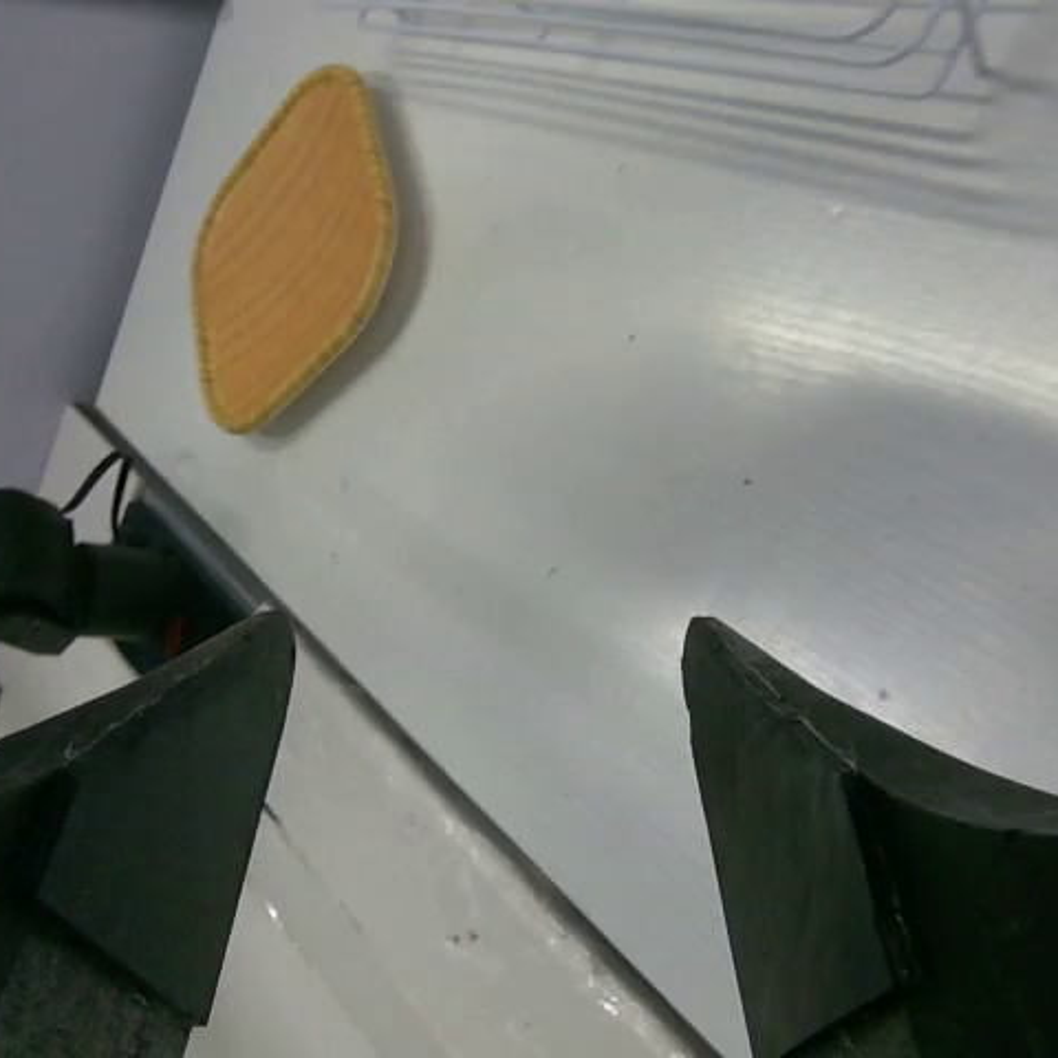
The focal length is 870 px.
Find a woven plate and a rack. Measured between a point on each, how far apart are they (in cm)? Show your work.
Woven plate: at (294, 252), depth ~ 54.9 cm
Rack: at (898, 49), depth ~ 29.7 cm
Difference across the image ~ 27.4 cm
Depth difference = 54.9 - 29.7 = 25.2 cm
Total distance = sqrt(difference across the image**2 + depth difference**2) = sqrt(27.4**2 + 25.2**2) = 37.2 cm
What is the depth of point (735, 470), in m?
0.320
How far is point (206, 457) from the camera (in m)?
0.607
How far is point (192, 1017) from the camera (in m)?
0.106
